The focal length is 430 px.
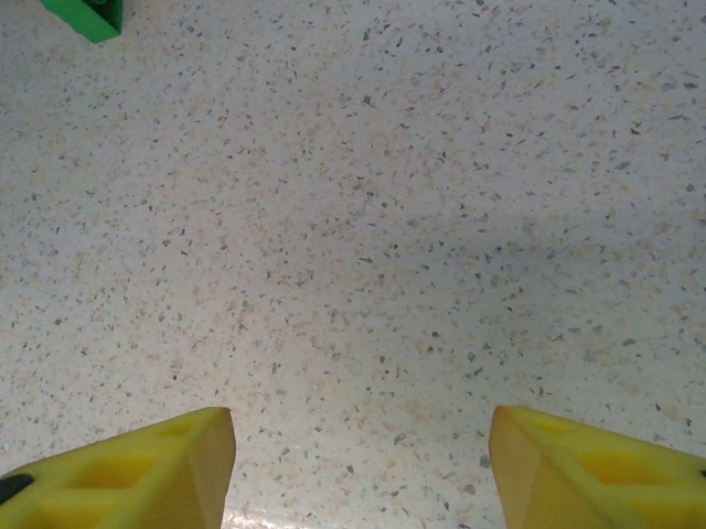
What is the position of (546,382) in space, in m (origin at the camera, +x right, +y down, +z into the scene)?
(0.062, 0.037, 0.139)

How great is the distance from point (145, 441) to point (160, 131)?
18.1 cm

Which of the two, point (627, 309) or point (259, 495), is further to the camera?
point (259, 495)

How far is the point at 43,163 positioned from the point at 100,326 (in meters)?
0.11

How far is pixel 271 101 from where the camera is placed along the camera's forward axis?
0.20 m

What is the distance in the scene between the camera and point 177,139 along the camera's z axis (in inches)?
8.21

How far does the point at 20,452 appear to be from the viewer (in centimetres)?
20.1

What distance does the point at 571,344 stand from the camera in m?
0.14

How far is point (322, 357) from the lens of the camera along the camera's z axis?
0.16m

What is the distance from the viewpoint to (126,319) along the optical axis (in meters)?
0.20

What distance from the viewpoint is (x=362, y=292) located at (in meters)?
0.16

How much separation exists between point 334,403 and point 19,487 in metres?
0.11

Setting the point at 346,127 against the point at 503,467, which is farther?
the point at 346,127

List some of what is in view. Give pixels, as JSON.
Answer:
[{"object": "green lego", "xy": [84, 17]}]

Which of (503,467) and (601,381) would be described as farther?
(601,381)

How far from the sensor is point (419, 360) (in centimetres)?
15.3

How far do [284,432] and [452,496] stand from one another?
6.4cm

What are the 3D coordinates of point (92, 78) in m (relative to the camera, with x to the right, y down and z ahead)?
(-0.146, -0.106, 0.237)
